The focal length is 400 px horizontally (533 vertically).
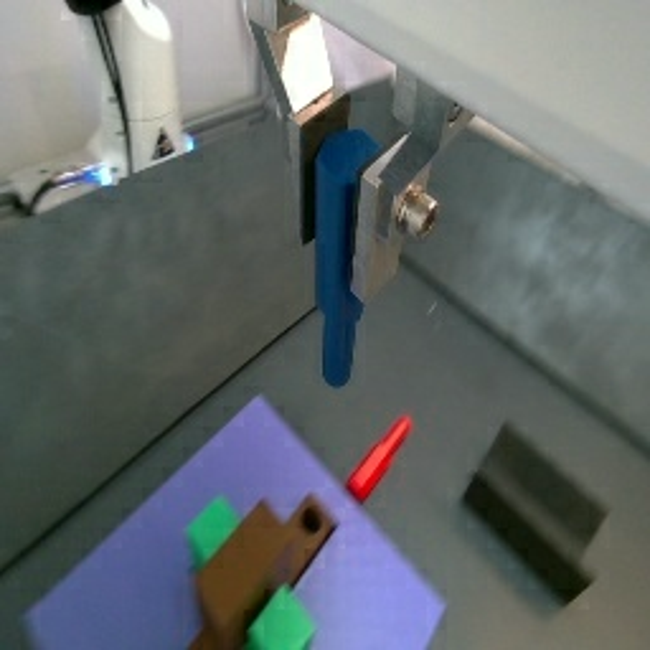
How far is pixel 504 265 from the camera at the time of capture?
0.61 m

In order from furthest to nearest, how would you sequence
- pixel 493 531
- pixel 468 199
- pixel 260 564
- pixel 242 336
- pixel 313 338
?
pixel 468 199
pixel 313 338
pixel 242 336
pixel 493 531
pixel 260 564

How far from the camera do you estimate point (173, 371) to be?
45.2cm

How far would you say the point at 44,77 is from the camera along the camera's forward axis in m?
0.75

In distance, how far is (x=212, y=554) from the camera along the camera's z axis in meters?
0.25

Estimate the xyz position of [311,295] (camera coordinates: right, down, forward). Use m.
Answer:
(-0.009, -0.035, 0.580)

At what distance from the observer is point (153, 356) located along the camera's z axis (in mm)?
438

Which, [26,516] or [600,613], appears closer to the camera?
[26,516]

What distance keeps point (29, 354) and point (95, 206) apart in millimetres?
125

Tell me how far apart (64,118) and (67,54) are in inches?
3.57

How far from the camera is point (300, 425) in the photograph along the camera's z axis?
476 mm

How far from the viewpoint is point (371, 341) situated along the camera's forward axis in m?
0.57

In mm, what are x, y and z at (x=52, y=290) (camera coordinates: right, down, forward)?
(-256, -27, 381)

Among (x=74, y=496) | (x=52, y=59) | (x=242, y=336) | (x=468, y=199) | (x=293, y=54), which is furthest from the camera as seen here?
(x=52, y=59)

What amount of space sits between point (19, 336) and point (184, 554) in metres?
0.22

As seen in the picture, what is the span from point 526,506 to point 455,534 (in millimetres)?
90

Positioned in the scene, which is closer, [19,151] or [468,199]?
[468,199]

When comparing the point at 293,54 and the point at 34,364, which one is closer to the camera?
the point at 293,54

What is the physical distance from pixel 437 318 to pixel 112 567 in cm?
48.4

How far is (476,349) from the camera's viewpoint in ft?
1.92

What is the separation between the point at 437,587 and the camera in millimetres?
389

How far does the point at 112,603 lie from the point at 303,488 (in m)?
0.17

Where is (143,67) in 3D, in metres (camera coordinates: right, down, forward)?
(-0.227, -0.255, 0.514)
